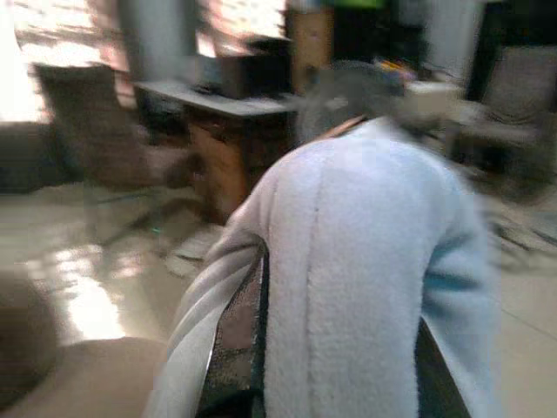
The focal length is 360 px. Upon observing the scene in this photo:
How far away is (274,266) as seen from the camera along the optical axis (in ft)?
0.229

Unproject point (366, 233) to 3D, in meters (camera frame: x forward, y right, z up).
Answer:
(0.065, 0.016, -0.005)

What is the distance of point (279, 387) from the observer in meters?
0.060

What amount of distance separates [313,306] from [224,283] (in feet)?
0.201

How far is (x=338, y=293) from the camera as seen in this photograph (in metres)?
0.061

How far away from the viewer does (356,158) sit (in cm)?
7.6

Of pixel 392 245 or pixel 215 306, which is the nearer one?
pixel 392 245

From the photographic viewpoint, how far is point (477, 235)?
0.340ft

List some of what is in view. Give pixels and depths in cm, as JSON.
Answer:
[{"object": "pillow", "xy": [348, 278], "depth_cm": 6.2}]

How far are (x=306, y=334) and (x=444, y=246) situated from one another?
54 mm

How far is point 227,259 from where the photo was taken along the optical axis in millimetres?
123

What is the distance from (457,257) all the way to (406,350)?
0.152ft

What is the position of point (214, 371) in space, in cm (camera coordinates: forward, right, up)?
(6.3, -1.2, -2.9)

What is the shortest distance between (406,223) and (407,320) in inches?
0.72

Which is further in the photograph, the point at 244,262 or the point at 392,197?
the point at 244,262

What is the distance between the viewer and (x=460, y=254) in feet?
0.320

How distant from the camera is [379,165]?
0.075 metres
